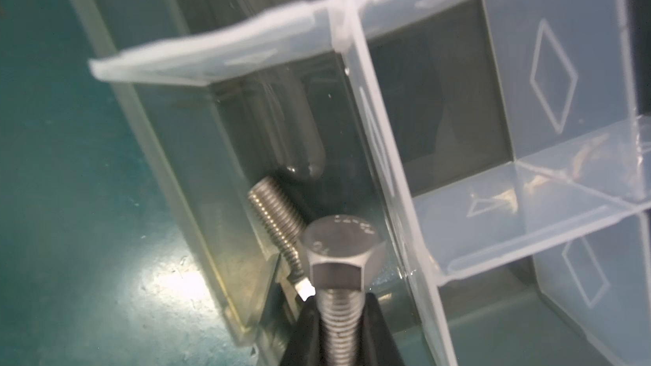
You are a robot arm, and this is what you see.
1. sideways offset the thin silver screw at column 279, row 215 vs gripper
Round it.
2 centimetres to the left, roughly.
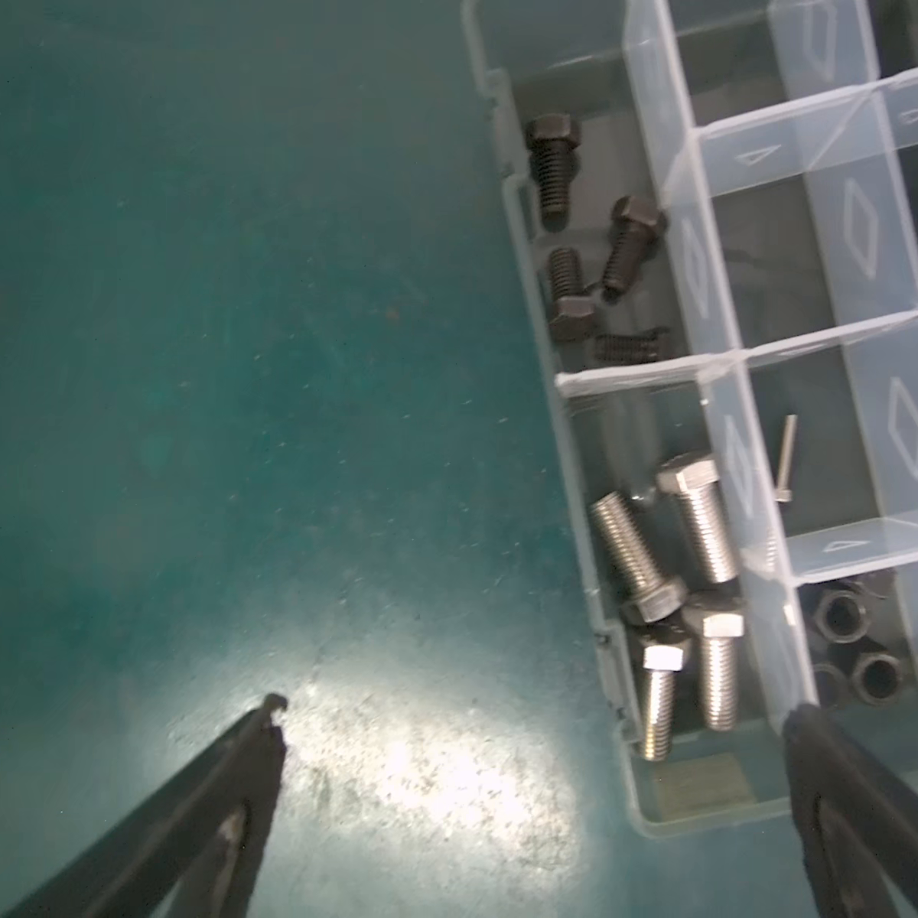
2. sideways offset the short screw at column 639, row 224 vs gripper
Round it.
5 centimetres to the right, roughly.
